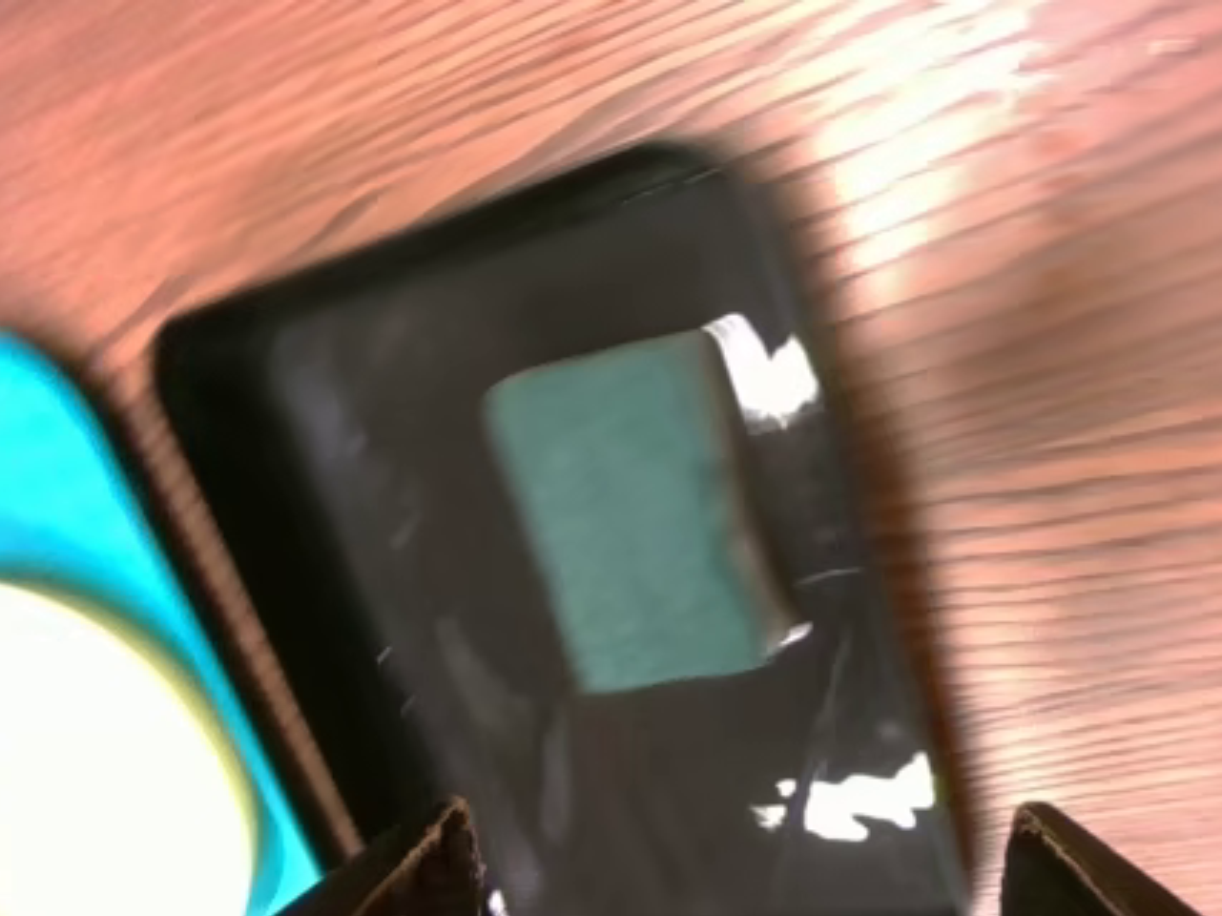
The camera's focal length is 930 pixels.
At full length, the green sponge measures close to 3.5 in.
From the image, the width of the green sponge is estimated at 2.3 in.
